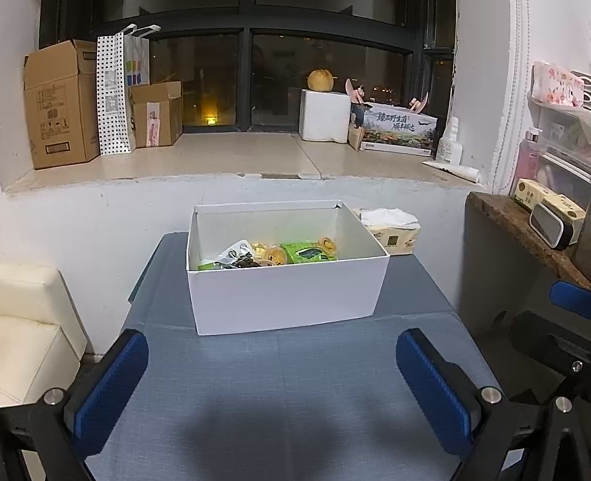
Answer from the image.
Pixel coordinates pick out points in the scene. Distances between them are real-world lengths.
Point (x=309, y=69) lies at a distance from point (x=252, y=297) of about 101.6 centimeters.
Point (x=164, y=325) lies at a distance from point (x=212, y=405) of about 16.1 centimeters.
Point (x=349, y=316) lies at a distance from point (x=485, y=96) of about 82.2 centimeters.
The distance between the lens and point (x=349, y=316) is 47.2 centimeters.
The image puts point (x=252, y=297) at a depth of 40.0 centimeters.
